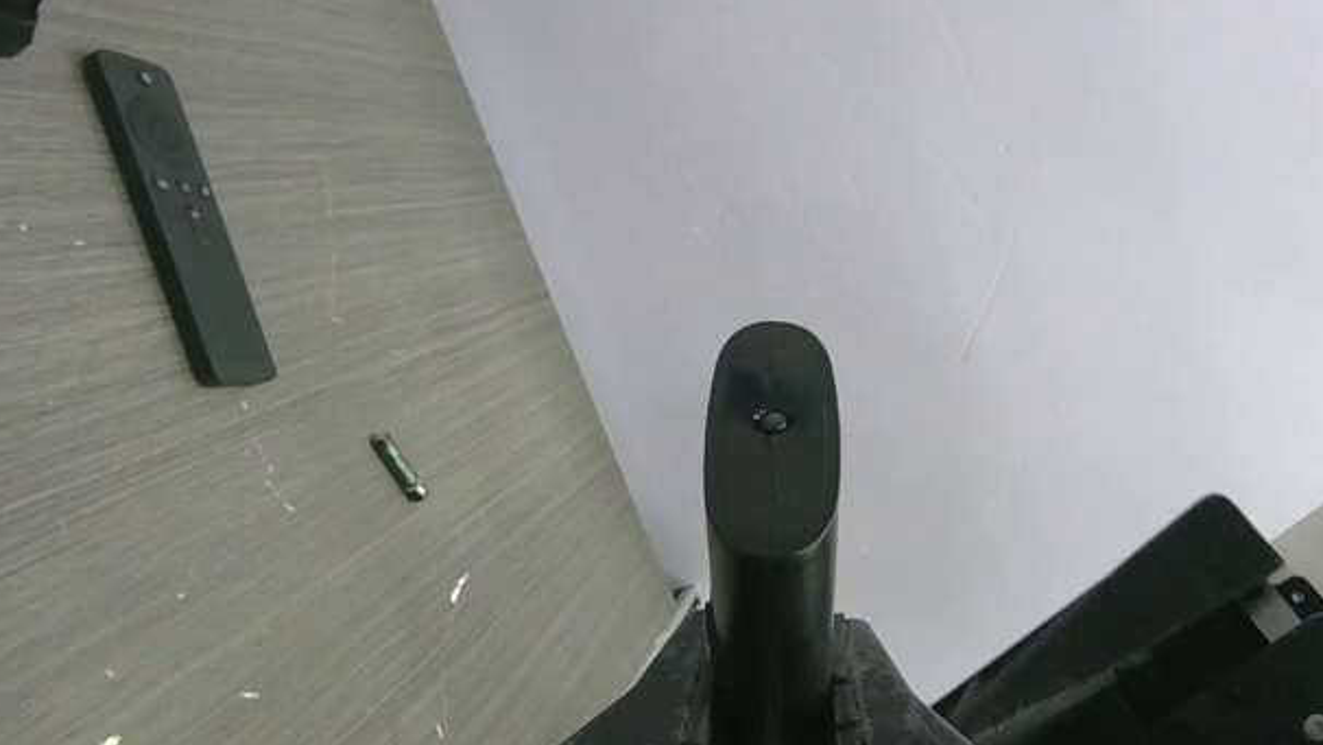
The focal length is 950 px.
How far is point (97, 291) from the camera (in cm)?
38.4
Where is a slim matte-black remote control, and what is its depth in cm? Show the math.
Pixel: (134, 90)
Edges: (119, 53), (242, 384)
Size in the image = sqrt((242 - 119)**2 + (384 - 53)**2) = 353 px
Actual size ~ 15.3 cm
Distance = focal length * actual size / size in the image = 950 * 15.3 / 353 = 41.2 cm
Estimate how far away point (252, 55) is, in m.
0.512
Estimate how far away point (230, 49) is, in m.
0.496
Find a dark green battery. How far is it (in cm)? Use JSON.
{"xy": [389, 453], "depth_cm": 52.8}
